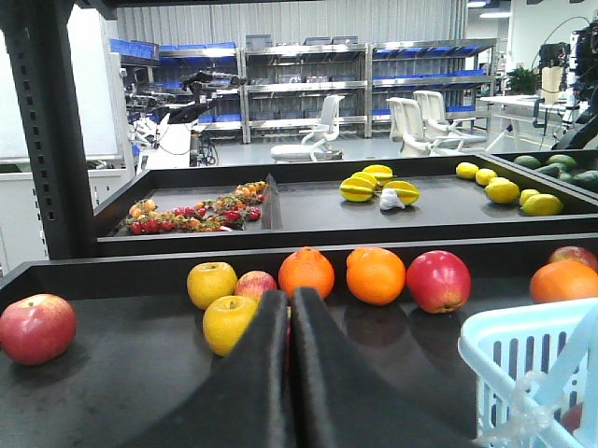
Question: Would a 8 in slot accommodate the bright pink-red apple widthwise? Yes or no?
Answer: Yes.

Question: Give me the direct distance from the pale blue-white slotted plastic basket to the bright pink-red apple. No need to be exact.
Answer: 10 in.

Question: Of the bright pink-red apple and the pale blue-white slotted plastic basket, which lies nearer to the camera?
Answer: The pale blue-white slotted plastic basket.

